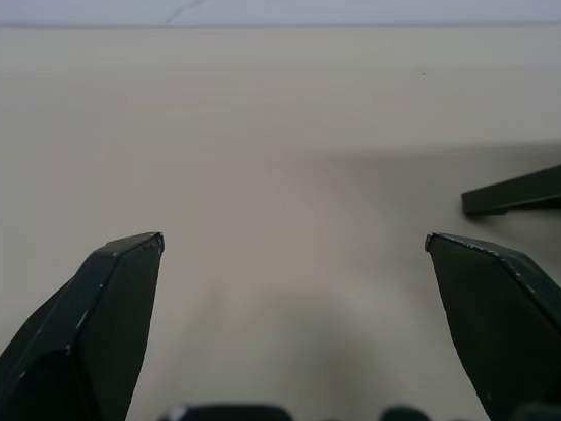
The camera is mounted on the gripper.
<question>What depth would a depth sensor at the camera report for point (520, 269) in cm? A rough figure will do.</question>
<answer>Approximately 7cm.</answer>
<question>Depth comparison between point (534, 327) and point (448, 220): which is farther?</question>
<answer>Point (448, 220) lies farther out.</answer>
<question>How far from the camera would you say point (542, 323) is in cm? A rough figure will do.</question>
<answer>Depth: 6cm.</answer>
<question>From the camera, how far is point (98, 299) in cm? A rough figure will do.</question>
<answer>Roughly 6cm from the viewpoint.</answer>
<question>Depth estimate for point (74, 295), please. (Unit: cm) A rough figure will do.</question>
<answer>Looks like 6cm.</answer>
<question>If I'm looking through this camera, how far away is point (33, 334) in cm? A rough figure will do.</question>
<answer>6cm or so.</answer>
